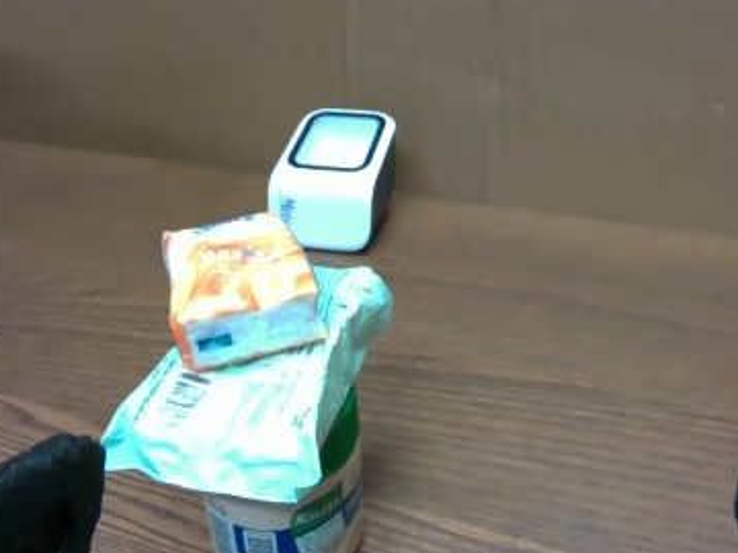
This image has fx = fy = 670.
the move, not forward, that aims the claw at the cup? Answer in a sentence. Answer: For a straight-on approach to the cup, shift the end effector 53 mm left and 133 mm down.
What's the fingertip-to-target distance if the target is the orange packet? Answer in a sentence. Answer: From the end effector fingertips to the orange packet it is 165 mm.
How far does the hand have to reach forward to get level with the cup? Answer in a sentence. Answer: Projected onto the approach axis, the distance from the fingertips to the cup comes to 110 mm.
